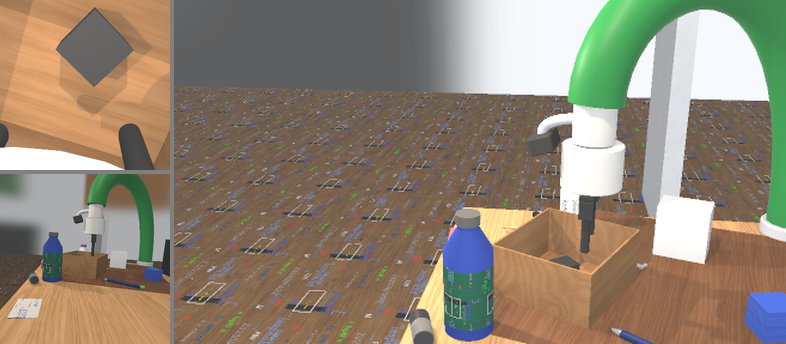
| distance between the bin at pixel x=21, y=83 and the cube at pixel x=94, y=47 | 6.7 cm. |
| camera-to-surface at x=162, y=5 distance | 18.6 cm. |
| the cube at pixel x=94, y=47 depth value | 16.3 cm. |
